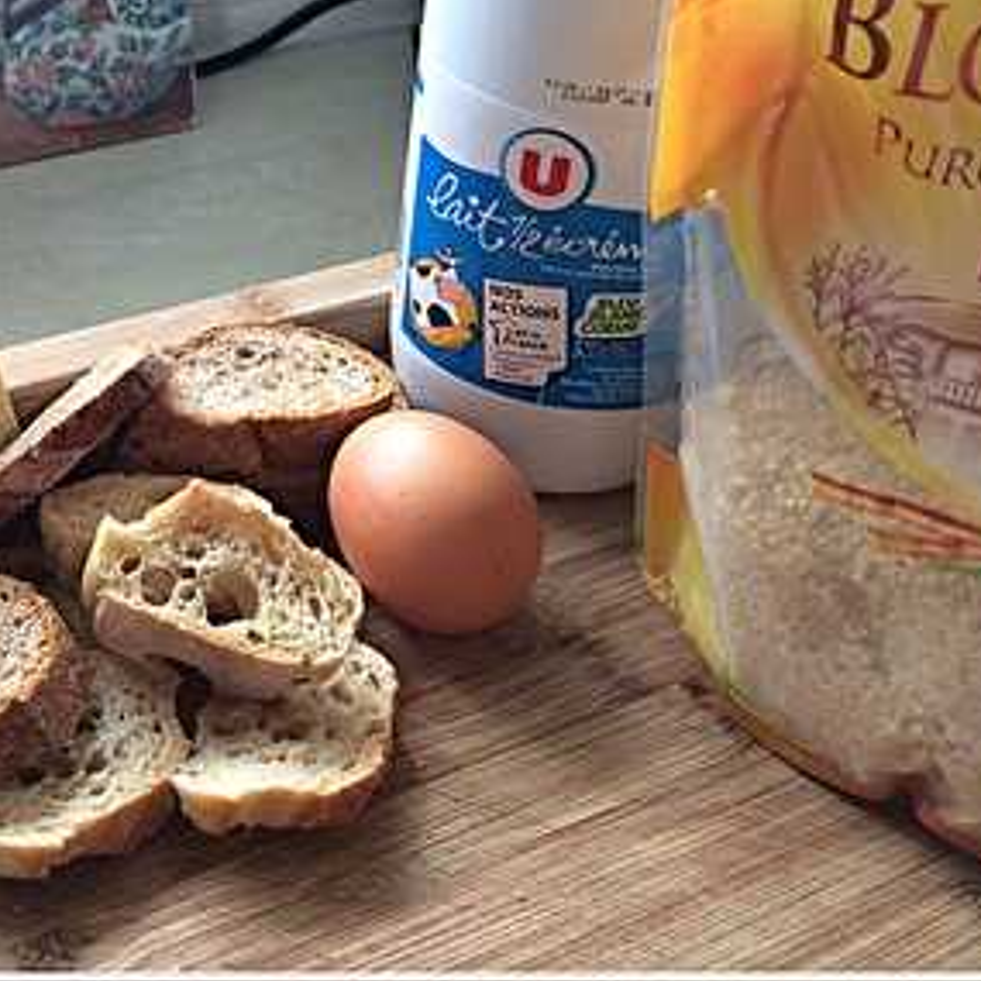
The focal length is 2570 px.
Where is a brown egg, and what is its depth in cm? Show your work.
Location: (435, 521)
Edges: (359, 428), (507, 614)
Size in pixels = sqrt((507 - 359)^2 + (614 - 428)^2) = 238 px
Real size ≈ 5.8 cm
Depth = focal length * real size / size in pixels = 2570 * 5.8 / 238 = 62.6 cm
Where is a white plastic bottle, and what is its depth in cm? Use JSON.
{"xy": [549, 87], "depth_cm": 60.4}
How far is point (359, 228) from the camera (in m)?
0.819
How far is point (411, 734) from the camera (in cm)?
61.6
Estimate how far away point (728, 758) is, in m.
0.603
